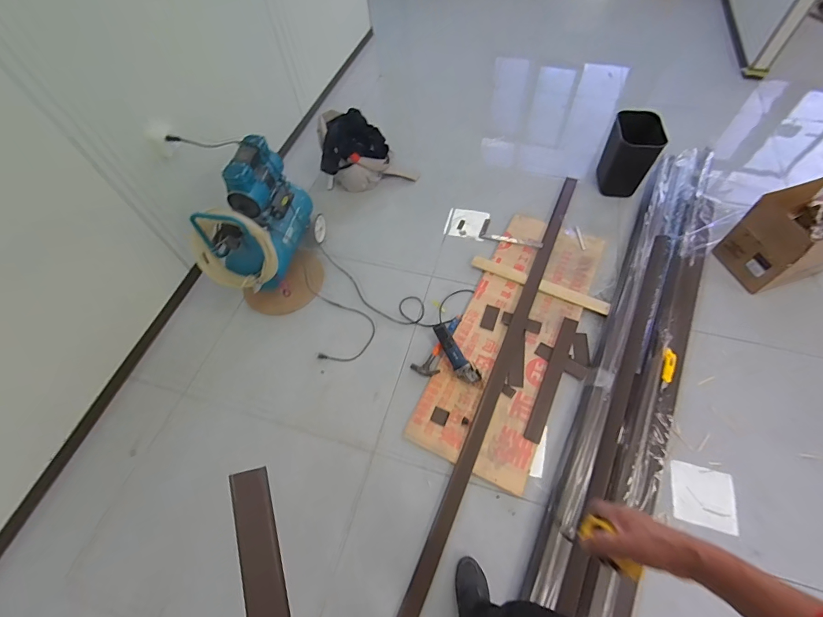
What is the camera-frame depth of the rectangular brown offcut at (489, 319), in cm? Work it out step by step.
Opposite edges: (493, 306), (486, 329)
Physical size across the line of sight ≈ 10.4 cm
Size in pixels = √((493 - 486)² + (329 - 306)²) = 24 px
Focal length ≈ 380 px
Distance = focal length × physical size / size in pixels = 380 × 10.4 / 24 = 164.7 cm
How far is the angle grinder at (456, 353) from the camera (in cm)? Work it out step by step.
Opposite edges: (434, 326), (474, 383)
Physical size across the line of sight ≈ 27.0 cm
Size in pixels = √((474 - 434)² + (383 - 326)²) = 70 px
Distance = focal length × physical size / size in pixels = 380 × 27.0 / 70 = 146.6 cm
